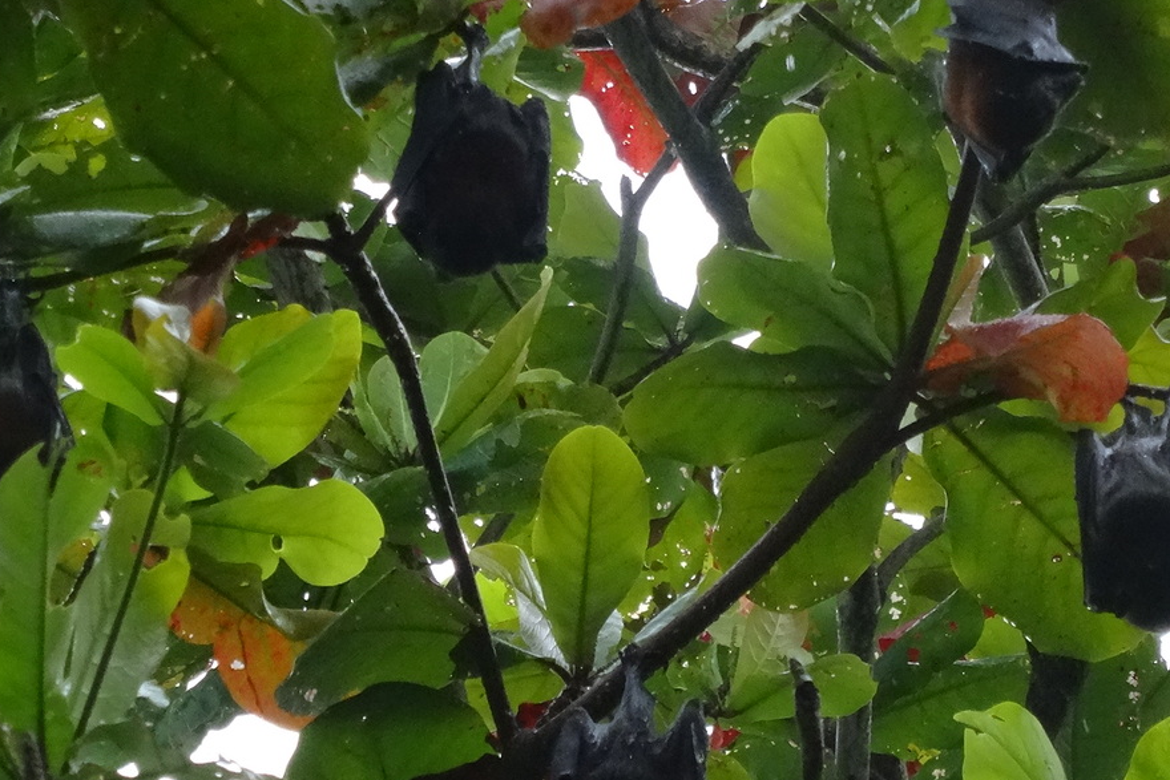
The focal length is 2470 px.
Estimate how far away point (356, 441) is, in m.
2.76
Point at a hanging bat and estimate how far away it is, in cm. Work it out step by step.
Position in the image: (1146, 520)
Endpoints: (1140, 405), (1156, 629)
Size in pixels = sqrt((1156 - 1140)**2 + (629 - 405)**2) = 225 px
Actual size ~ 20.2 cm
Distance from the camera = focal length * actual size / size in pixels = 2470 * 20.2 / 225 = 221.8 cm
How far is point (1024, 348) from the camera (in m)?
2.10
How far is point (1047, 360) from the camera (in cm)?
210.2
